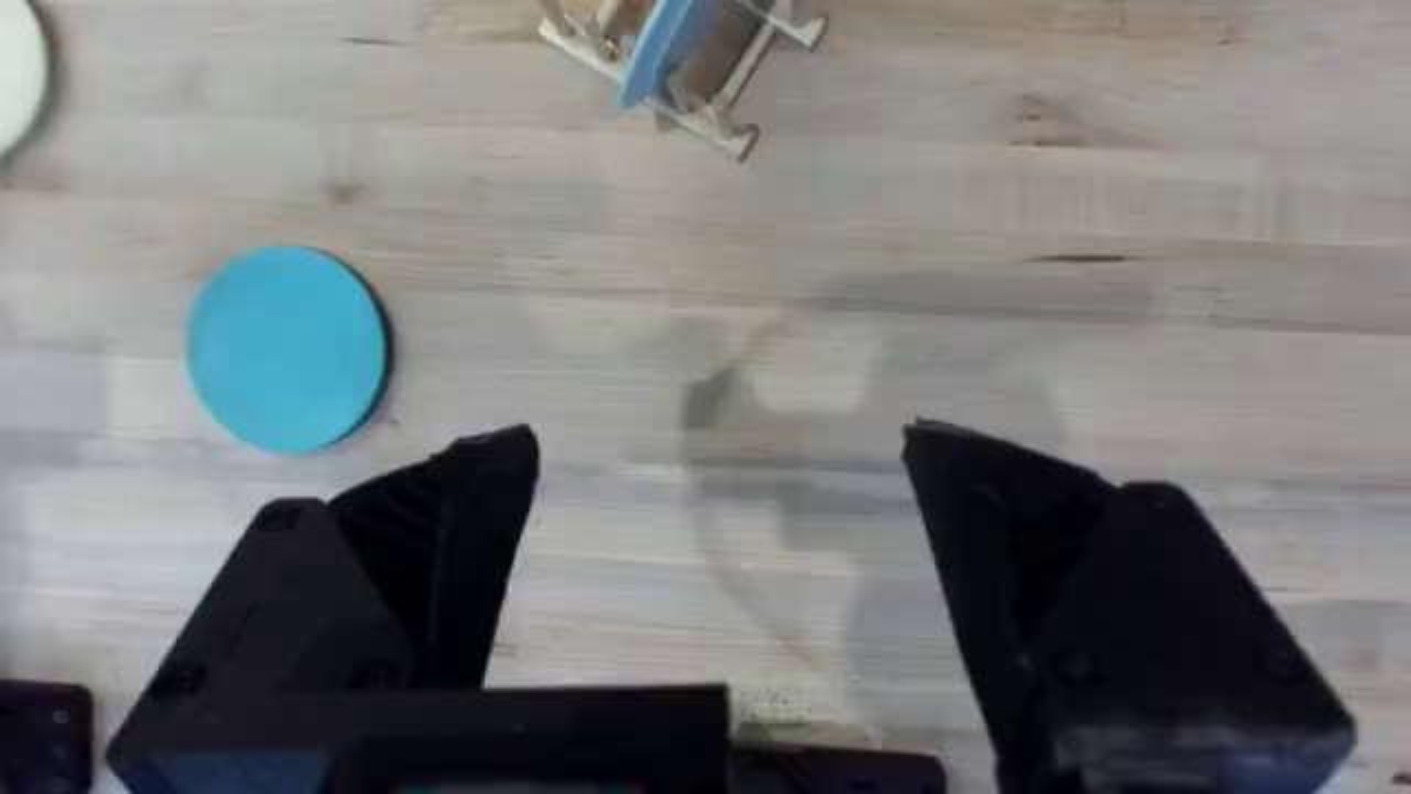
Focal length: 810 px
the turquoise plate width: 12.1 cm
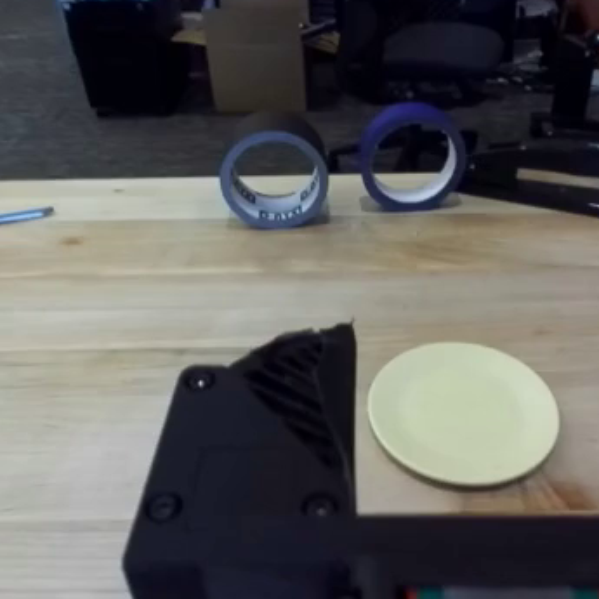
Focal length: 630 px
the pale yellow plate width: 11.5 cm
